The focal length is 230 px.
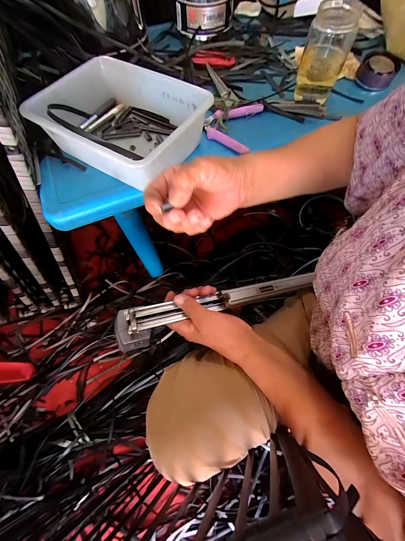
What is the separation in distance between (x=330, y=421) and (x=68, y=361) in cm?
78.1

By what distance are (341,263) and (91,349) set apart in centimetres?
78.1

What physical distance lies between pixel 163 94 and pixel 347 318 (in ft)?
1.557

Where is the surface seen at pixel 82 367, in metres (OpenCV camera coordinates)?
(-0.389, 0.314, 0.735)

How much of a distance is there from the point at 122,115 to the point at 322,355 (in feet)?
1.868

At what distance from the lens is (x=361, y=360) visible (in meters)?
0.176

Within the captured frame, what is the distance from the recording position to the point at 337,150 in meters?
0.311

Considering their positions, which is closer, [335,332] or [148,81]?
[335,332]

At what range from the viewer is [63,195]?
1.271ft

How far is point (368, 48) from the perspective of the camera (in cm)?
60.6

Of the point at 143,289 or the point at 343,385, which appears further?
the point at 143,289

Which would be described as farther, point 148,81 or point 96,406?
point 96,406

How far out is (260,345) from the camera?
0.300 m

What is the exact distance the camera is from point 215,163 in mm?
245

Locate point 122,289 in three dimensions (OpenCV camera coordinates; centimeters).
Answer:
(-29.8, 6.9, 83.9)

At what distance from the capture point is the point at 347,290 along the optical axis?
0.198 meters

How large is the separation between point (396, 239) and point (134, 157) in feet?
1.160

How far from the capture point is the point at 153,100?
44.2cm

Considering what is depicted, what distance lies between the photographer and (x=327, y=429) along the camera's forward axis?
0.777ft

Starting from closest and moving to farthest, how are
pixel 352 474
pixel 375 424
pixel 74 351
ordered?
pixel 375 424, pixel 352 474, pixel 74 351

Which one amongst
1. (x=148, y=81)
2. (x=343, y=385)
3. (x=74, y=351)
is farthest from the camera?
(x=74, y=351)

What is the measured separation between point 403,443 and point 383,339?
73mm

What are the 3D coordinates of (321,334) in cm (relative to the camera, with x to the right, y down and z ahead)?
(16.1, 8.7, 30.5)
